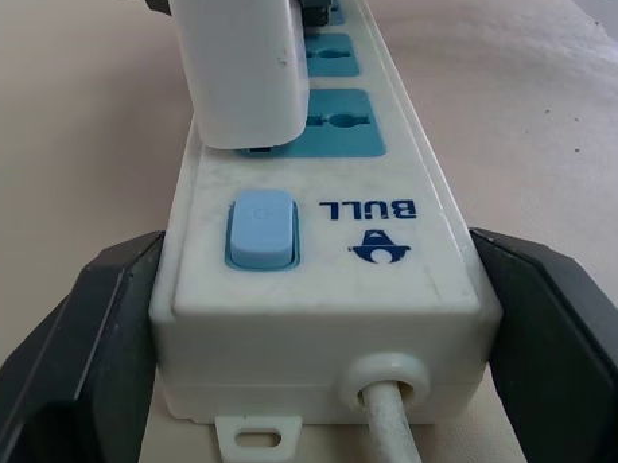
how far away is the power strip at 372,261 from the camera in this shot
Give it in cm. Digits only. 9.1
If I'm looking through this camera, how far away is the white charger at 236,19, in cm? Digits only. 9.2
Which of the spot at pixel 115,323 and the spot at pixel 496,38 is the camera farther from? spot at pixel 496,38
